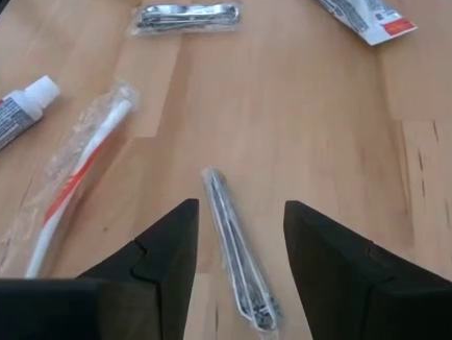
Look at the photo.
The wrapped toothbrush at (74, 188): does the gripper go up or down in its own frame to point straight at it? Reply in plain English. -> In the end effector's frame, pointing straight at the wrapped toothbrush at (74, 188) requires the gripper to move down.
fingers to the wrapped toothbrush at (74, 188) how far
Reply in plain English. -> The distance separating the wrapped toothbrush at (74, 188) from the fingertips is 12.3cm.
